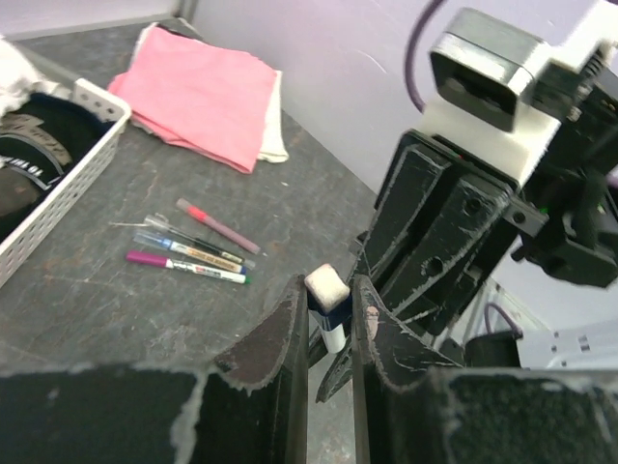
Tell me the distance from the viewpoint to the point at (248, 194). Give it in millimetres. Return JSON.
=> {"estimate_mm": 611}
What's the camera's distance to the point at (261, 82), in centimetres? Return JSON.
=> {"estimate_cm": 70.5}
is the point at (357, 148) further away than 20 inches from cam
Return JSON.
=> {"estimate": true}
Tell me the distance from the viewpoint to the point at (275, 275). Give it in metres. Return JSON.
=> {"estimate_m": 0.551}
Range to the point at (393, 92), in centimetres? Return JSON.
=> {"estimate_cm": 69.0}
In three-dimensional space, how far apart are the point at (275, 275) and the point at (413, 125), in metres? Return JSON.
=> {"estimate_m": 0.358}
